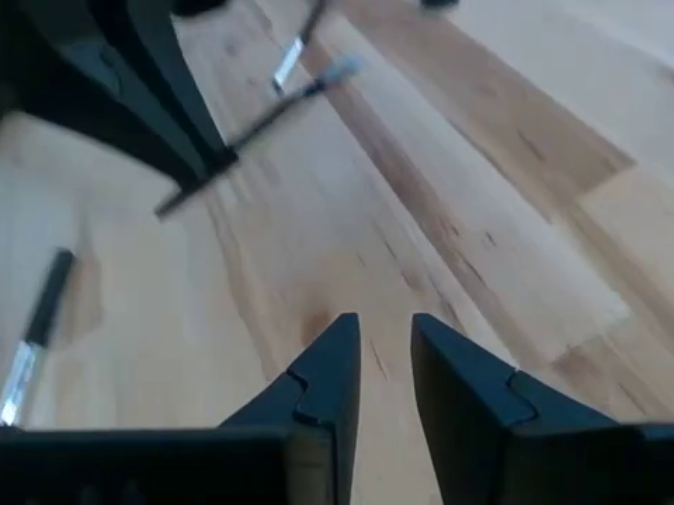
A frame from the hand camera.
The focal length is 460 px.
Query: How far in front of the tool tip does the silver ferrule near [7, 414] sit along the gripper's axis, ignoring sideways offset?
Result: 106mm.
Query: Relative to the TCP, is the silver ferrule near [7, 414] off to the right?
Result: No.
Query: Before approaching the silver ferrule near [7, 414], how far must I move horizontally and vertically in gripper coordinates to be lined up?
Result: Left by 200mm, then down by 116mm.
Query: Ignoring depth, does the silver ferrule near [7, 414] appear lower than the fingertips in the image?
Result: Yes.
